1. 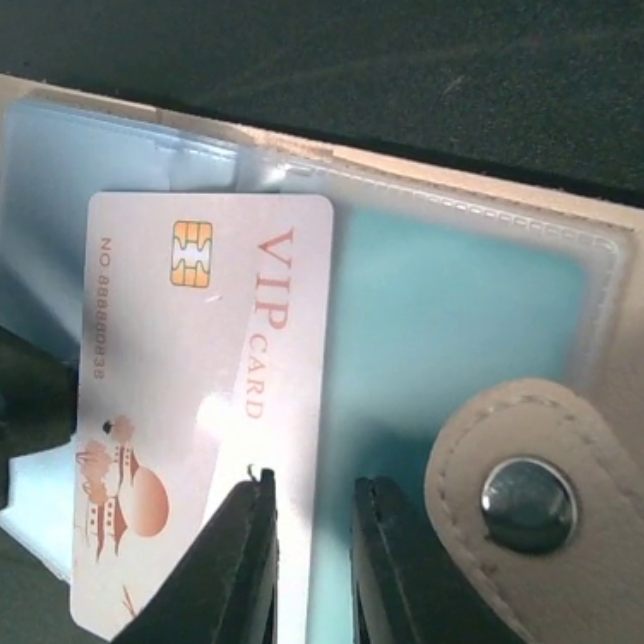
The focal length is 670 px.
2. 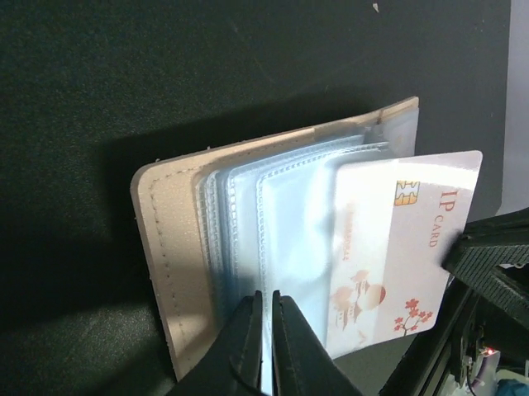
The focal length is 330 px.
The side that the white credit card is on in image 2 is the right.
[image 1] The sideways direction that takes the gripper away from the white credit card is right.
